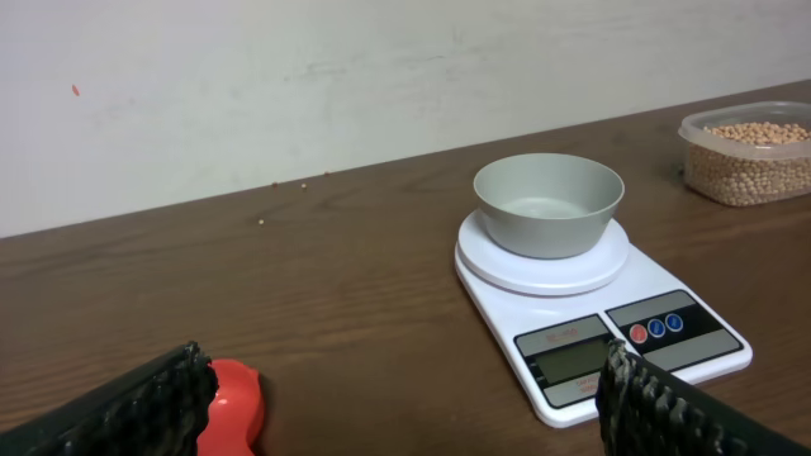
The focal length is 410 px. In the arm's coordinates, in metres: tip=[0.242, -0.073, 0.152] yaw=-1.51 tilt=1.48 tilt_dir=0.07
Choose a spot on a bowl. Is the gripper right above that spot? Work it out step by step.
Bowl: pixel (548, 202)
Spot straight below the gripper: below the picture
Error right in the picture ≈ 0.120 m
Error up in the picture ≈ 0.284 m
Picture right, in the arm's axes = (cos(yaw), sin(yaw)) = (cos(-1.51), sin(-1.51)) = (0.061, -0.998)
Picture up, in the arm's axes = (-sin(yaw), cos(yaw)) = (0.998, 0.061)
Move = error right × picture right + error up × picture up = 0.120 × (0.061, -0.998) + 0.284 × (0.998, 0.061) = (0.291, -0.102) m
Target = tip + move = (0.242, -0.073) + (0.291, -0.102) = (0.533, -0.175) m
Length of the move = √(0.291² + (-0.102)²) = 0.308 m
Lined up (within 0.02 m)? 0.308 ≥ 0.02, so no
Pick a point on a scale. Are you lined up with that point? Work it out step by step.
Scale: pixel (594, 316)
Spot straight below the gripper: below the picture
Error right in the picture ≈ 0.120 m
Error up in the picture ≈ 0.156 m
Picture right, in the arm's axes = (cos(yaw), sin(yaw)) = (cos(-1.51), sin(-1.51)) = (0.061, -0.998)
Picture up, in the arm's axes = (-sin(yaw), cos(yaw)) = (0.998, 0.061)
Move = error right × picture right + error up × picture up = 0.120 × (0.061, -0.998) + 0.156 × (0.998, 0.061) = (0.163, -0.110) m
Target = tip + move = (0.242, -0.073) + (0.163, -0.110) = (0.405, -0.183) m
Length of the move = √(0.163² + (-0.110)²) = 0.197 m
Lined up (within 0.02 m)? 0.197 ≥ 0.02, so no
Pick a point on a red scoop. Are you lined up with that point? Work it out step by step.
Red scoop: pixel (235, 404)
Spot straight below the gripper: below the picture
Error right in the picture ≈ -0.122 m
Error up in the picture ≈ 0.096 m
Picture right, in the arm's axes = (cos(yaw), sin(yaw)) = (cos(-1.51), sin(-1.51)) = (0.061, -0.998)
Picture up, in the arm's axes = (-sin(yaw), cos(yaw)) = (0.998, 0.061)
Move = error right × picture right + error up × picture up = -0.122 × (0.061, -0.998) + 0.096 × (0.998, 0.061) = (0.088, 0.128) m
Target = tip + move = (0.242, -0.073) + (0.088, 0.128) = (0.330, 0.055) m
Length of the move = √(0.088² + 0.128²) = 0.155 m
Lined up (within 0.02 m)? 0.155 ≥ 0.02, so no
